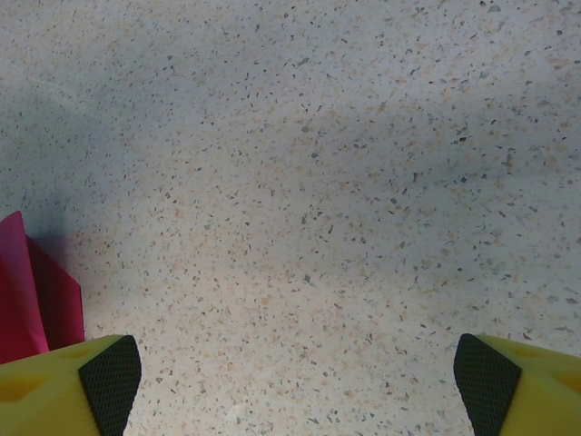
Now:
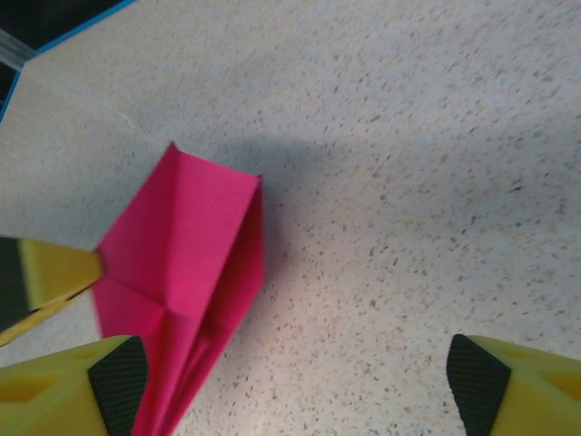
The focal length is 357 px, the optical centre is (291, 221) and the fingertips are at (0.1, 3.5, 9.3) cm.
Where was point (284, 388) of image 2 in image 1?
[213, 380]
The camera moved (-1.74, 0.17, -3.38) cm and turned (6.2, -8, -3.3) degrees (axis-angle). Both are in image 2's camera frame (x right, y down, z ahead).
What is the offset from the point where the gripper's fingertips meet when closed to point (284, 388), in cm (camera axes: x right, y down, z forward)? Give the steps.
In image 1: (213, 380)
Lens distortion: small
Corrected for the turn = (213, 380) rotated by (-6.2, 8, 3.3) degrees = (251, 421)
Shift in x = 251 - 284 = -33 px
Pixels from centre = 251 - 291 = -40 px
Depth = (focal length * move right - pixels from centre * move ahead) / shift = (357 * (-1.74) - (-40) * (-3.38)) / (-33) = (-621.18 - 135.2) / (-33) = -756.38 / (-33) = 22.9 cm
Right of the camera = (x - centre x) * depth / focal length = (284 - 291) * 22.9 / 357 = -0.4 cm
Down from the camera = (y - centre y) * depth / focal length = (388 - 221) * 22.9 / 357 = 10.7 cm
Offset = (right, down, depth) - fingertips = (-0.4, 10.7, 22.9) - (0.1, 3.5, 9.3) = (-0.5, 7.2, 13.6) cm
Would closing now pinch that exact spot? no
